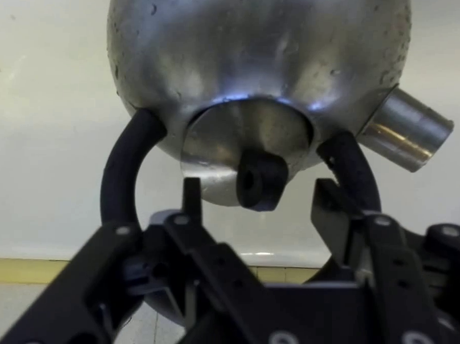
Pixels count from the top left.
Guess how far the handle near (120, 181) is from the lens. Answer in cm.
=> Approximately 15.2 centimeters
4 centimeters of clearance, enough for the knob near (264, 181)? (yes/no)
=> Yes
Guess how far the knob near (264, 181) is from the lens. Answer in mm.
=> Approximately 147 millimeters
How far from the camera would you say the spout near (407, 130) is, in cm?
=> Approximately 18.0 centimeters
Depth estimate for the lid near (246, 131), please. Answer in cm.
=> Approximately 15.2 centimeters
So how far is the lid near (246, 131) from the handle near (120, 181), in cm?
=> Approximately 5.5 centimeters
